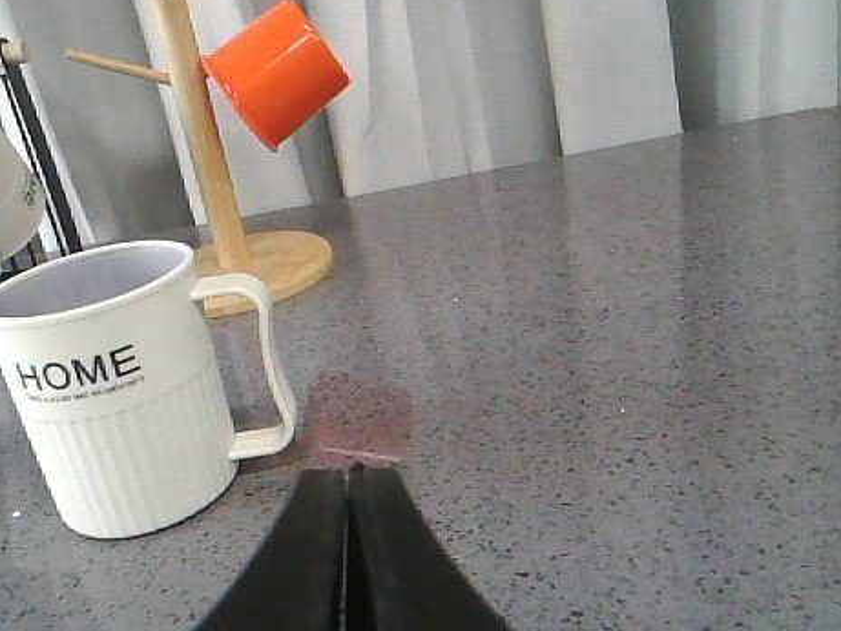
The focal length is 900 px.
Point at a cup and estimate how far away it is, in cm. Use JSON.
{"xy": [99, 338], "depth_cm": 31.4}
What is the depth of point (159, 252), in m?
0.373
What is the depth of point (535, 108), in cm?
74.6
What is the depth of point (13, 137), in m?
0.613
